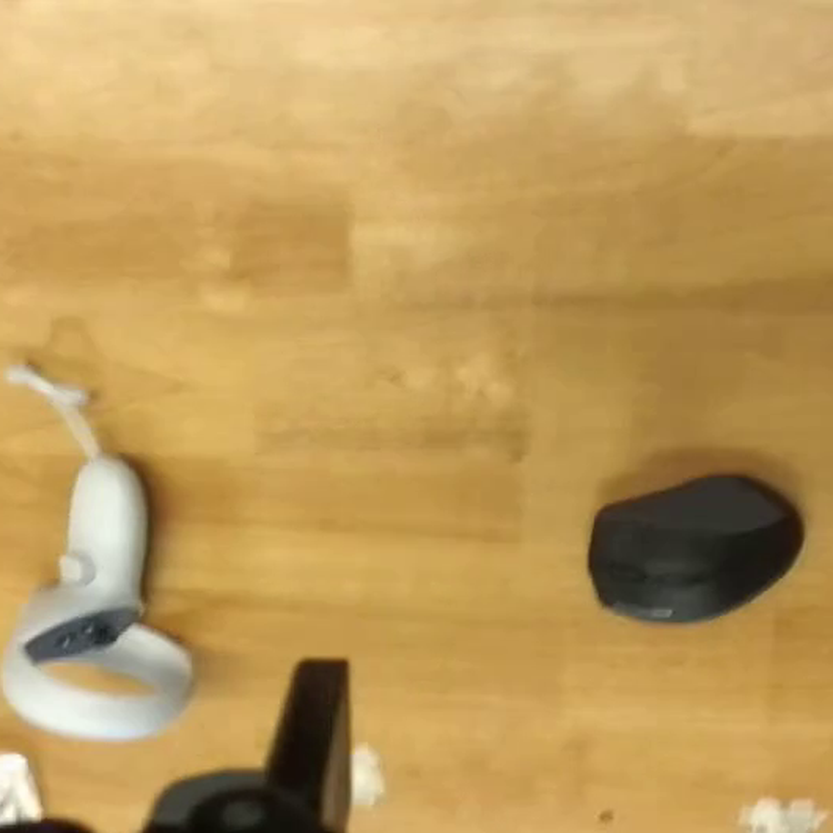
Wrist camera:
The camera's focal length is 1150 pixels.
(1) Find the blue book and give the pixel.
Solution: The camera can't see the blue book from here.
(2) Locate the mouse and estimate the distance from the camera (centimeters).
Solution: (695, 547), 54.6 cm
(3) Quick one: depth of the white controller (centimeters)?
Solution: 58.0 cm
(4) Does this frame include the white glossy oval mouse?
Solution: no
